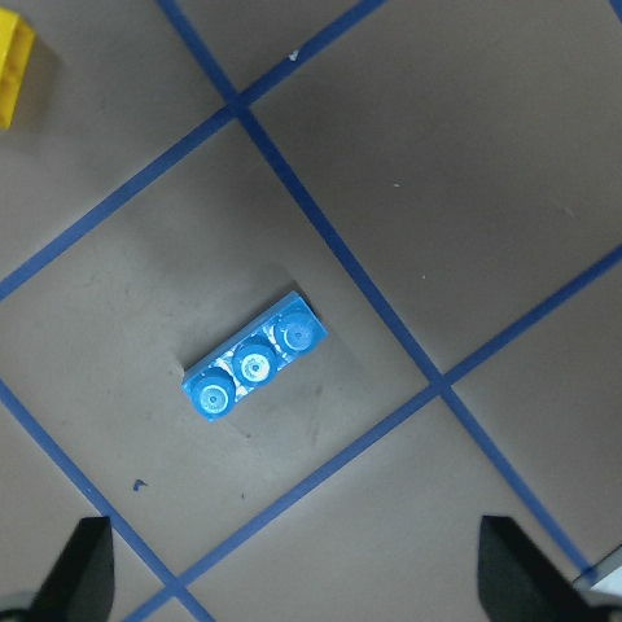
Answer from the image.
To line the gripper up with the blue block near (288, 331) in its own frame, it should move 0.4 inches to the right and 0.9 inches up.
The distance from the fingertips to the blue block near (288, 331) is 9.0 inches.
